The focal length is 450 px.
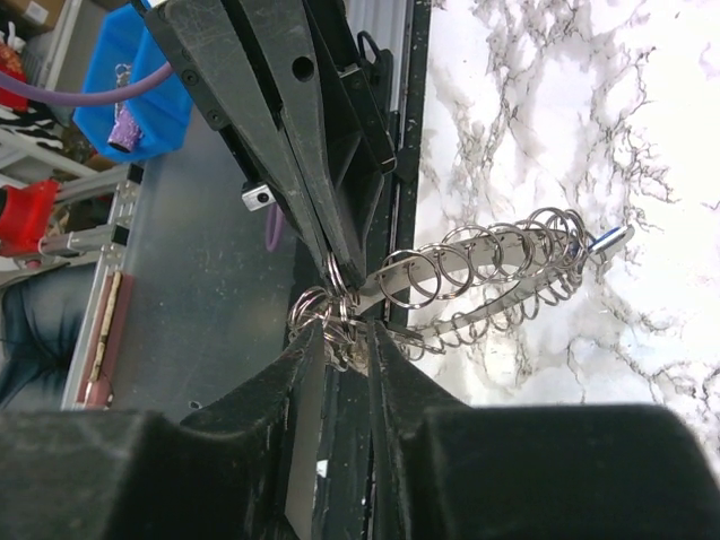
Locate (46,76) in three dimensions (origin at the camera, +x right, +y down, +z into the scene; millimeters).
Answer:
(-1237, -766, 1747)

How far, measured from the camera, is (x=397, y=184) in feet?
1.631

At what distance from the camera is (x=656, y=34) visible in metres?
0.387

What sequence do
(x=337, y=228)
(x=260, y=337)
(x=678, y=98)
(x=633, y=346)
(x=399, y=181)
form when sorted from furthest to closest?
1. (x=260, y=337)
2. (x=399, y=181)
3. (x=678, y=98)
4. (x=633, y=346)
5. (x=337, y=228)

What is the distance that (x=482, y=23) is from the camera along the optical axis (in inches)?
19.35

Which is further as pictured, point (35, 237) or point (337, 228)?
point (35, 237)

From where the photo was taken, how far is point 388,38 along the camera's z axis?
0.562 metres

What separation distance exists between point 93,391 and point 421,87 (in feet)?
2.020

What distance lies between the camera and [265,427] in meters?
0.066

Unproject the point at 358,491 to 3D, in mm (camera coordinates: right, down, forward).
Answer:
(-1, 212, 420)

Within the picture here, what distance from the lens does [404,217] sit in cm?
48.0

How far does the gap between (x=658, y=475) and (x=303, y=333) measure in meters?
0.109

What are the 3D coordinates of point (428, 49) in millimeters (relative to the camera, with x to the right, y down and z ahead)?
(82, -262, 524)

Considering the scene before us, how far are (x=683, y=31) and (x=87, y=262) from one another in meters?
0.991

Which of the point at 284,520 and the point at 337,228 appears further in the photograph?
the point at 337,228

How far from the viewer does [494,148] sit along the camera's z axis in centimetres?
44.1

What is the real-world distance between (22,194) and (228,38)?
3.183 ft

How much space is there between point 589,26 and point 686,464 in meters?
0.503

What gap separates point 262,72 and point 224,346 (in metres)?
0.454

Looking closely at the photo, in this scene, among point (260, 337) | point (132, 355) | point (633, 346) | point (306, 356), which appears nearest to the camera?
point (306, 356)

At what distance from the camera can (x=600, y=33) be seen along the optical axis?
1.357 ft

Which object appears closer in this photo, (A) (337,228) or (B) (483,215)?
(A) (337,228)

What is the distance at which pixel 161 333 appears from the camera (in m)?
0.641
